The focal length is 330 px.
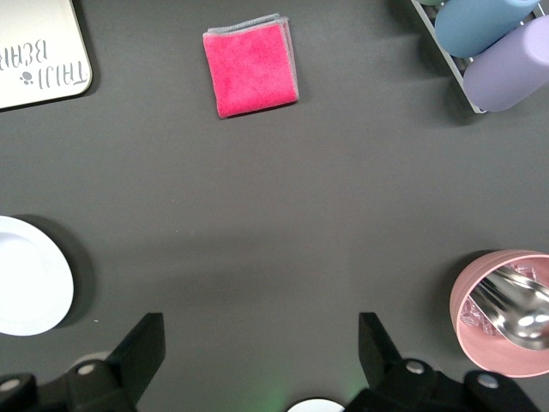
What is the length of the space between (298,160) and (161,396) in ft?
1.712

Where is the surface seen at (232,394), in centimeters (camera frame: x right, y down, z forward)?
(-8.5, 35.5, 62.5)

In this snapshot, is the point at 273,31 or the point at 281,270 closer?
the point at 273,31

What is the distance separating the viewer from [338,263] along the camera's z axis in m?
0.553

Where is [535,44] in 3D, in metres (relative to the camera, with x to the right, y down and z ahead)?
(0.256, -0.161, 0.327)

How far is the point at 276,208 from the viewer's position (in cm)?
53.5

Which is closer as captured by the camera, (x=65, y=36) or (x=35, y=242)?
(x=65, y=36)

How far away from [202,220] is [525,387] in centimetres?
63.1

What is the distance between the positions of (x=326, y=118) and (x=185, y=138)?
0.218 m

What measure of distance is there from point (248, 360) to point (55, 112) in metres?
0.528

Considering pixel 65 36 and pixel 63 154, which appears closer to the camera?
pixel 65 36

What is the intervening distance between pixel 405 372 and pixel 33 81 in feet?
2.058

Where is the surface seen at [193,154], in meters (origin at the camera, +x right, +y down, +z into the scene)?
(-0.132, -0.082, 0.521)

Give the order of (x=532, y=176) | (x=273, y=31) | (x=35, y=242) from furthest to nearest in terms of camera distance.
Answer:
(x=35, y=242)
(x=532, y=176)
(x=273, y=31)

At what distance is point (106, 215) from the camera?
554 mm

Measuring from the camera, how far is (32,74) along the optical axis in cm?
50.2

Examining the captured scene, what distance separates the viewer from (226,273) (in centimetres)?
56.8

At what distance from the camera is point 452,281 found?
1.800 feet

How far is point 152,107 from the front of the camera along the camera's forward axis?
0.506 meters

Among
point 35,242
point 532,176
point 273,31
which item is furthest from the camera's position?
point 35,242

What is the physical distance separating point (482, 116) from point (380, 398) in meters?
0.521

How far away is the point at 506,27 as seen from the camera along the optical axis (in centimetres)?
34.9

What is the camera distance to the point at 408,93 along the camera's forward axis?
1.585 ft
